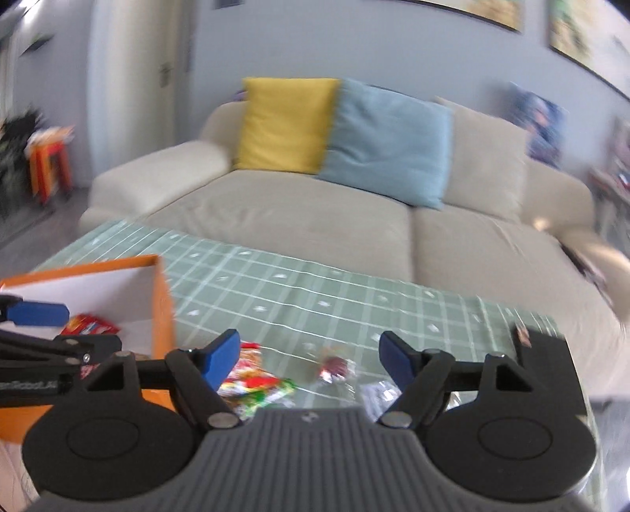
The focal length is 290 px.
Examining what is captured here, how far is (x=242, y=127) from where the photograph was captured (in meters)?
1.091

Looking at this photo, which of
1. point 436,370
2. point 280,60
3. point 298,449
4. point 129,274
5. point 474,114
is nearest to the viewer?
point 298,449

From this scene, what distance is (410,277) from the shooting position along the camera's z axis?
0.605 m

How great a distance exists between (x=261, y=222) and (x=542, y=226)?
114.7cm

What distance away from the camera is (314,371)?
372mm

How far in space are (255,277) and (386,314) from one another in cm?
24.2

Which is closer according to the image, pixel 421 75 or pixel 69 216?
pixel 421 75

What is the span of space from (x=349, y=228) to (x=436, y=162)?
1.462 ft

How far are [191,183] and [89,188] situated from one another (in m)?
1.712

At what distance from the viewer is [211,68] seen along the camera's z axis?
126.3 cm

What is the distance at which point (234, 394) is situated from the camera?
0.302m

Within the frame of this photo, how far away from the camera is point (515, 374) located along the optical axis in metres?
0.066

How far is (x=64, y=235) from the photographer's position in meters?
1.383

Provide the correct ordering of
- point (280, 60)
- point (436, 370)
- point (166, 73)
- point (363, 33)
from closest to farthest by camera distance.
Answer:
point (436, 370)
point (363, 33)
point (280, 60)
point (166, 73)

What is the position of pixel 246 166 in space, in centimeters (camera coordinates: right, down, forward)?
(-25.7, -39.5, 110.5)

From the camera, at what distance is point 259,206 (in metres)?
0.771

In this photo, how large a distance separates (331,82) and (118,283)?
3.263 ft

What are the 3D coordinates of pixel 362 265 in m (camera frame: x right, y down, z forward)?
(0.107, -0.001, 0.609)

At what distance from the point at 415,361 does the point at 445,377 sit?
0.079 ft

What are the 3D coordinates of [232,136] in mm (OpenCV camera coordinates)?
(-345, -569, 1186)

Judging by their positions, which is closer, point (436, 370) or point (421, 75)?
point (436, 370)

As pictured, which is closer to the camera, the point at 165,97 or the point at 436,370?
the point at 436,370

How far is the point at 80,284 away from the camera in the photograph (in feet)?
1.065
